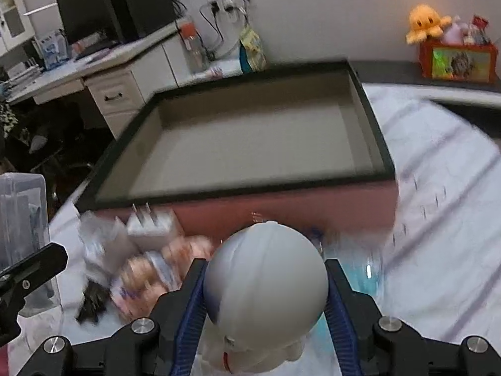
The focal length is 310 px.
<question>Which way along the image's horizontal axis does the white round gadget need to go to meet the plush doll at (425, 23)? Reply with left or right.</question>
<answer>right</answer>
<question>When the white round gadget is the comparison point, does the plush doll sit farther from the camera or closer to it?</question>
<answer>farther</answer>
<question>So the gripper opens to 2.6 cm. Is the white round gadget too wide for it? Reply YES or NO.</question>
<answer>YES</answer>
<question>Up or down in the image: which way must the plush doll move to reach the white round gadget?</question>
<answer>down</answer>
